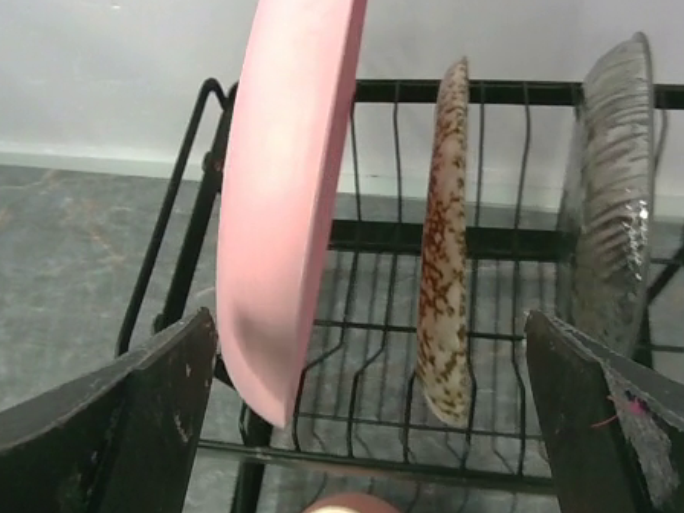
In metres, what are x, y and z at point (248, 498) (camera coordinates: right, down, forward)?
(-0.066, 0.171, 0.427)

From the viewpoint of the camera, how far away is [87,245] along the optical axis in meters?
0.63

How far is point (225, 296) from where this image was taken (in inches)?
6.73

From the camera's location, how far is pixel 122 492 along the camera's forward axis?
0.10 metres

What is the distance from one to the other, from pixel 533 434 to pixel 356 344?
0.536 ft

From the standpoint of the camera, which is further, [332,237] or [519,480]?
[332,237]

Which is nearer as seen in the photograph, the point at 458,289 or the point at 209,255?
the point at 458,289

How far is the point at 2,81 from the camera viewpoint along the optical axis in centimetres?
60.5

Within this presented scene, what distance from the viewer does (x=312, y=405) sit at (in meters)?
0.51

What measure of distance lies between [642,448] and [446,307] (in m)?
0.13

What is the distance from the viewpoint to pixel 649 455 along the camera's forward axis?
0.08 metres

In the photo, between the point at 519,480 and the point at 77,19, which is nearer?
the point at 519,480

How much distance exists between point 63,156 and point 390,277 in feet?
1.34

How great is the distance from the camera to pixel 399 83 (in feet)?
1.06

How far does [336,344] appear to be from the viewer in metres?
0.53

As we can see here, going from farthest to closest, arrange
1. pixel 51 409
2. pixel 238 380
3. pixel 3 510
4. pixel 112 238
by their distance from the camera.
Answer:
1. pixel 112 238
2. pixel 238 380
3. pixel 51 409
4. pixel 3 510

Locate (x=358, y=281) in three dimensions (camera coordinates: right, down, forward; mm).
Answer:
(15, 23, 546)

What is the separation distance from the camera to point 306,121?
0.14 m

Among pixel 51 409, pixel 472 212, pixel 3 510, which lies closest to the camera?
pixel 3 510

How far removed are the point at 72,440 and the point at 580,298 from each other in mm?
170

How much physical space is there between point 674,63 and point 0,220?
2.186 feet

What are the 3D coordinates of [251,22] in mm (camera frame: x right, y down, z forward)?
(-71, -184, 468)
